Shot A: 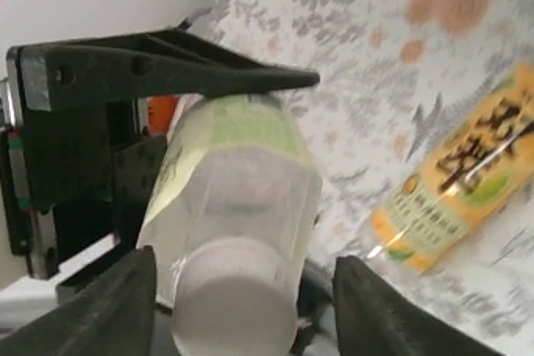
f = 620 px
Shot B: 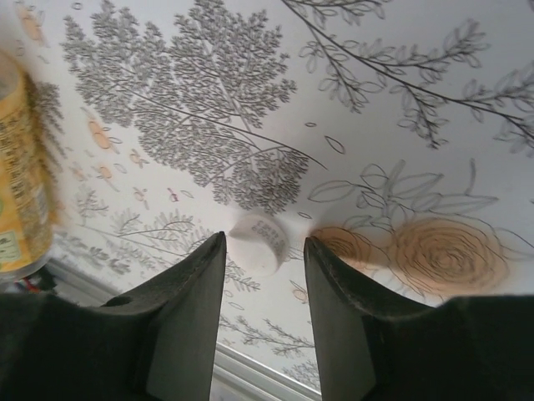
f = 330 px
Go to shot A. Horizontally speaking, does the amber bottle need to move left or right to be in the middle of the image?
Left
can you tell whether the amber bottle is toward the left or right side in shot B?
Left
